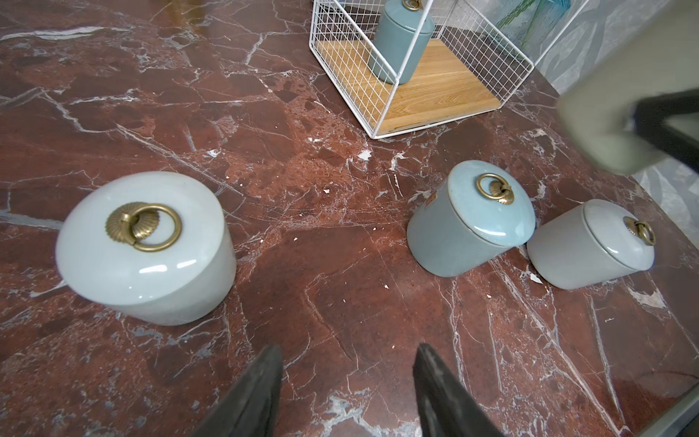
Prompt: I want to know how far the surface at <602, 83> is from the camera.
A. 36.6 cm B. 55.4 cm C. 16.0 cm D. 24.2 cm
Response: C. 16.0 cm

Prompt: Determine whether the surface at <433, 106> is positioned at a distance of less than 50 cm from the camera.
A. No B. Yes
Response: B. Yes

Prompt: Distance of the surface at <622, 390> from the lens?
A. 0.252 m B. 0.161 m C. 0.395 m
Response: A. 0.252 m

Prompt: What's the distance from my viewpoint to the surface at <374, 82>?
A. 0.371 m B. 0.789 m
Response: A. 0.371 m

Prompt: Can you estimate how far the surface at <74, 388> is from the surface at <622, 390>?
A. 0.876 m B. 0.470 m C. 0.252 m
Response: B. 0.470 m

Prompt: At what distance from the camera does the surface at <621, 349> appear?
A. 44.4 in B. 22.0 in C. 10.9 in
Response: C. 10.9 in

